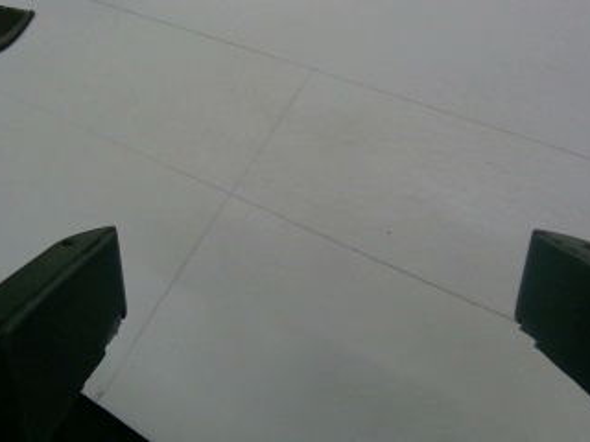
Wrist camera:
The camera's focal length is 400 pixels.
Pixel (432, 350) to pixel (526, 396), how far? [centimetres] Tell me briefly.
As the crow flies, pixel (432, 350) to pixel (526, 396) is 3.7 cm.
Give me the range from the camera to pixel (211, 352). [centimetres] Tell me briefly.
Pixel (211, 352) is at a depth of 16.9 cm.
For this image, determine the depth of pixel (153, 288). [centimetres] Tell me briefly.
Relative to the camera, pixel (153, 288) sits at a depth of 18.3 cm.
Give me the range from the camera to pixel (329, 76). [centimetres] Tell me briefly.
Pixel (329, 76) is at a depth of 23.1 cm.
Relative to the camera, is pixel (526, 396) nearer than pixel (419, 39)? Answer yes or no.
yes
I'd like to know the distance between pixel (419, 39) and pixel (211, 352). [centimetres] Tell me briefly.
Pixel (419, 39) and pixel (211, 352) are 20.9 cm apart.
